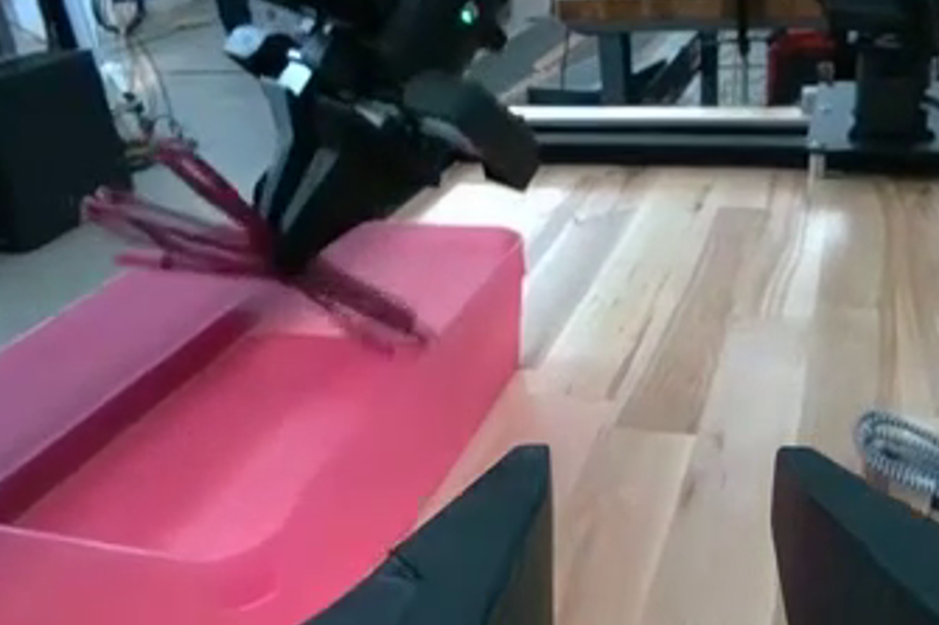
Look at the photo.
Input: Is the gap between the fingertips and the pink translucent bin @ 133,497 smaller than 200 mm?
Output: No.
